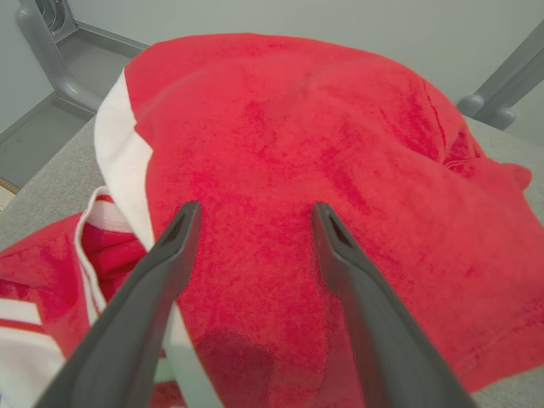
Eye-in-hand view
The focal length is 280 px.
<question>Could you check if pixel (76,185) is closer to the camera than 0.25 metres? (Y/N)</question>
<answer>Y</answer>
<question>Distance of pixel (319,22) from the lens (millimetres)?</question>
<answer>508 millimetres</answer>
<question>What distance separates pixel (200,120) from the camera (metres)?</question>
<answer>0.118 metres</answer>
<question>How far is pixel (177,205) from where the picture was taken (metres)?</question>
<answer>0.101 metres</answer>
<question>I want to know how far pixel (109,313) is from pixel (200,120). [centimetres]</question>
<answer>8.5 centimetres</answer>
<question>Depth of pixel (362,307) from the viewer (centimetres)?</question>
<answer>6.9 centimetres</answer>
